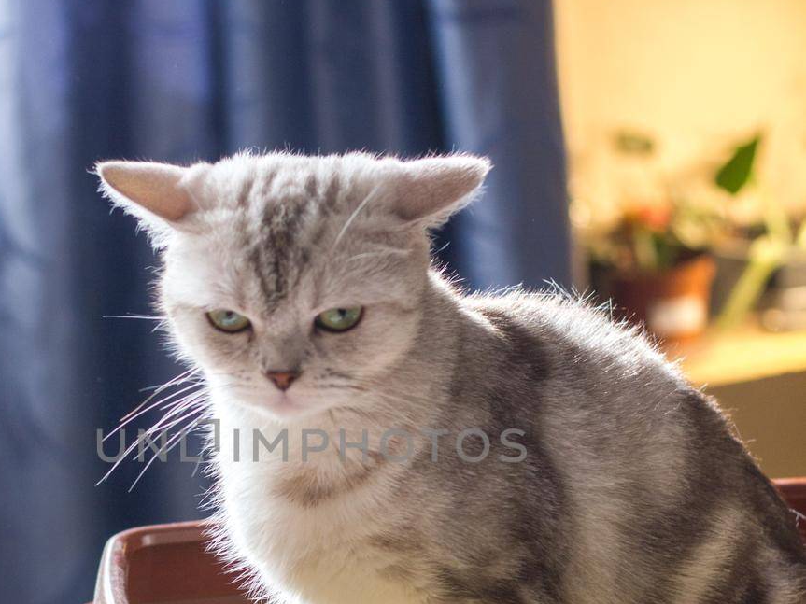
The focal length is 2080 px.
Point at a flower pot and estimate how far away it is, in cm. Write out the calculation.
Position in the image: (668, 298)
Edge pixels: (614, 303), (709, 293)
Size in the image = sqrt((709 - 614)^2 + (303 - 293)^2) = 96 px
Physical size ≈ 9.8 cm
Depth = focal length * physical size / size in the image = 2080 * 9.8 / 96 = 212.3 cm
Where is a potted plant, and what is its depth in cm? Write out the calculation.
Position in the image: (657, 256)
Edge pixels: (627, 132), (676, 343)
Size in the image = sqrt((676 - 627)^2 + (343 - 132)^2) = 217 px
Physical size ≈ 22.5 cm
Depth = focal length * physical size / size in the image = 2080 * 22.5 / 217 = 215.7 cm
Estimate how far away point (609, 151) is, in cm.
242.5
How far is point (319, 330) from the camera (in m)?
1.269
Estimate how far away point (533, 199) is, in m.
1.857
